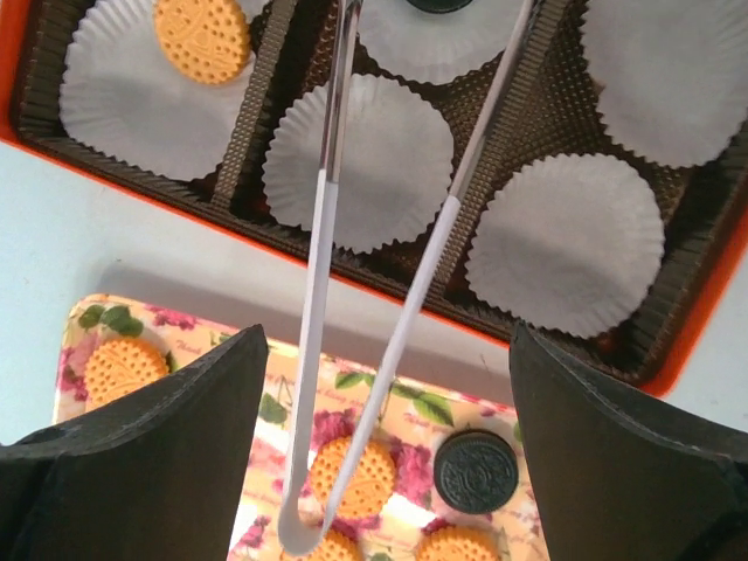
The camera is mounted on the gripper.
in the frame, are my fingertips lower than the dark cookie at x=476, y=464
No.
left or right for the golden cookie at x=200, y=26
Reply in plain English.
My answer: left.
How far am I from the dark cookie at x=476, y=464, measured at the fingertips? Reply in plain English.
15.3cm in a straight line.
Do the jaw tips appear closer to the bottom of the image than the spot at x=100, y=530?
No.
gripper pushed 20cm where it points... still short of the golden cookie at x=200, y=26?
No.
